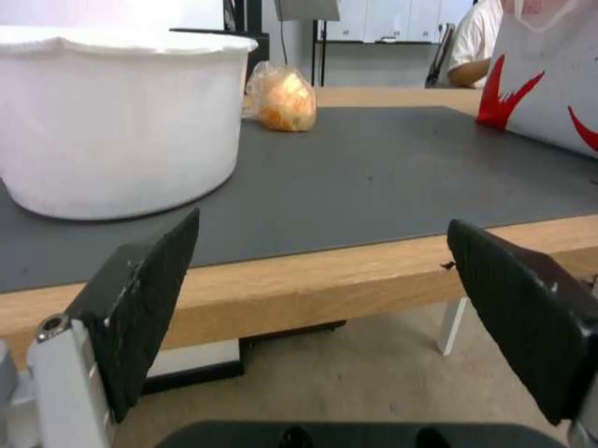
The takeout bag near (548, 81) sits deeper in the scene than the bowl near (118, 118), by 20.4cm.
From where the picture was taken, the spot at pixel (198, 291) is about 19.9cm away.
The direct distance between the spot at pixel (198, 291) and the takeout bag near (548, 81) works out to 50.4cm.
From the viewpoint of this photo, the spot at pixel (531, 43) is 42.6cm away.
Looking at the spot at pixel (153, 96) and the spot at pixel (271, 216), the one further back is the spot at pixel (271, 216).
As far as I can tell, the spot at pixel (91, 223) is 25.2cm from the camera.
